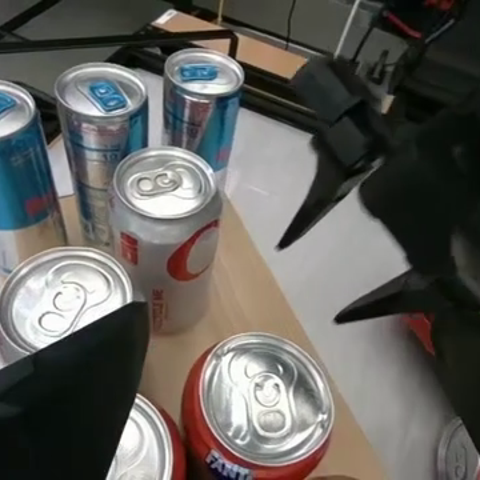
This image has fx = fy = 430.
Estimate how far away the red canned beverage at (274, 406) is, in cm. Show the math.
Actual span ≈ 6.0 cm
Endpoints: (183, 406), (332, 406)
Span in pixels = 332 − 183 = 149 px
Distance = focal length × actual span ÷ span in pixels = 430 × 6.0 ÷ 149 = 17.3 cm
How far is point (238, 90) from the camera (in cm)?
27.8
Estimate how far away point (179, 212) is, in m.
0.230
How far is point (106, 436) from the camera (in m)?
0.082
